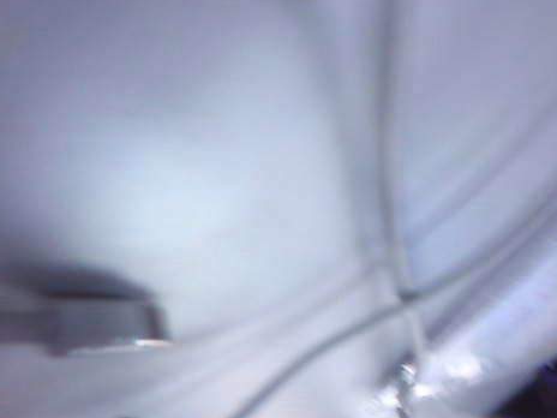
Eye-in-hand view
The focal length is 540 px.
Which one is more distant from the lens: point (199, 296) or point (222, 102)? Point (199, 296).
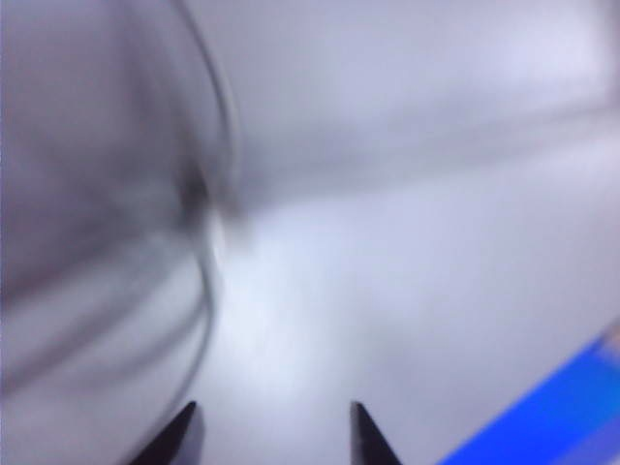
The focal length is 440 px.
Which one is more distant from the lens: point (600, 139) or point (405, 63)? Point (600, 139).
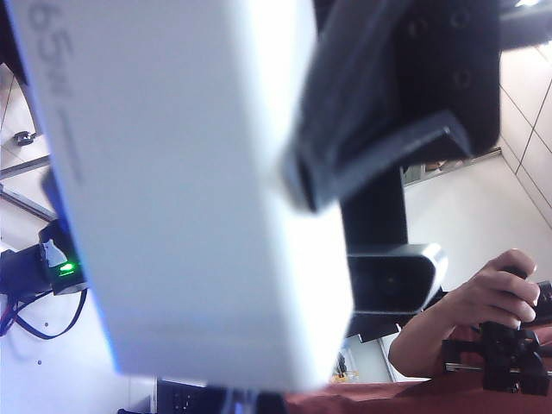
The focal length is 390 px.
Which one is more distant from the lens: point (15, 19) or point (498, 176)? Point (498, 176).
